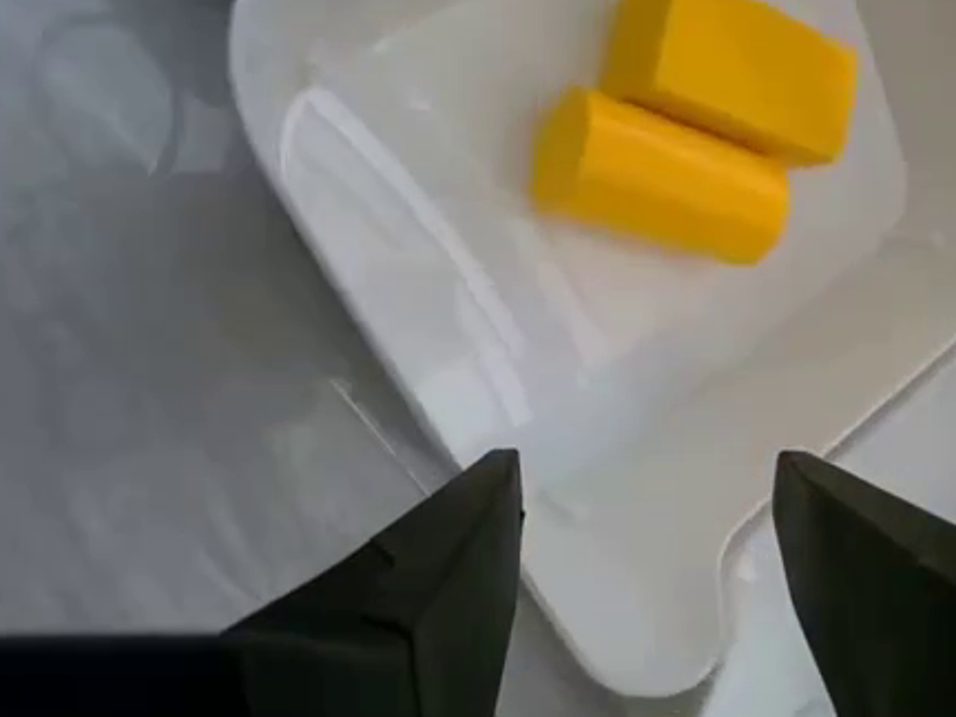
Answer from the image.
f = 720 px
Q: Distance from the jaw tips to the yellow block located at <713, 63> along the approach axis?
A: 9.7 centimeters.
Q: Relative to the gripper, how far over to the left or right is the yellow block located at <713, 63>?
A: 2.4 centimeters to the right.
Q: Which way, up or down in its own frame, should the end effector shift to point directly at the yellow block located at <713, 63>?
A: Up.
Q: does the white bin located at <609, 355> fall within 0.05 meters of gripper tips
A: No.
